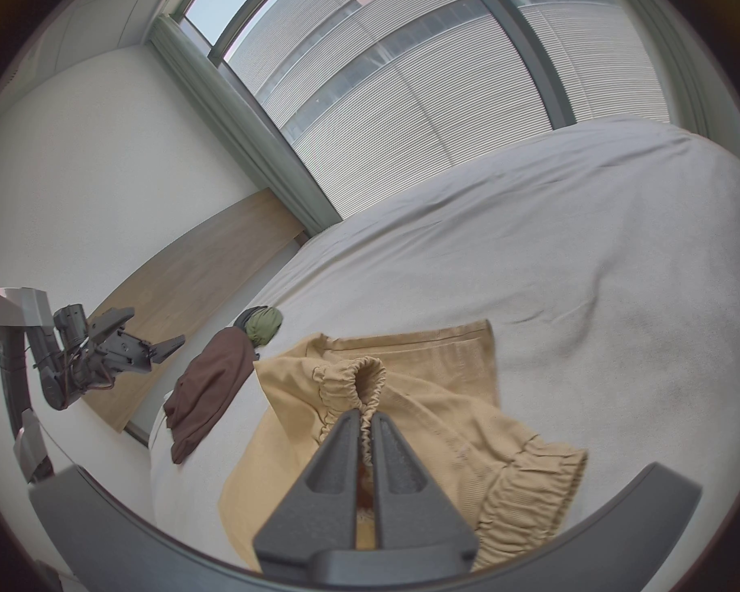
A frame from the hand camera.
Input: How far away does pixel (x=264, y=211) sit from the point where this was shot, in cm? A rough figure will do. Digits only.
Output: 118
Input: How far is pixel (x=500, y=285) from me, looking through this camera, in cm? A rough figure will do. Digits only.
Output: 20
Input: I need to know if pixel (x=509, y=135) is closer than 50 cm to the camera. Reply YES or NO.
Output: NO
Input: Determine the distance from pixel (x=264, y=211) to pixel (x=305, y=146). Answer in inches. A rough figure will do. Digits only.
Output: 19
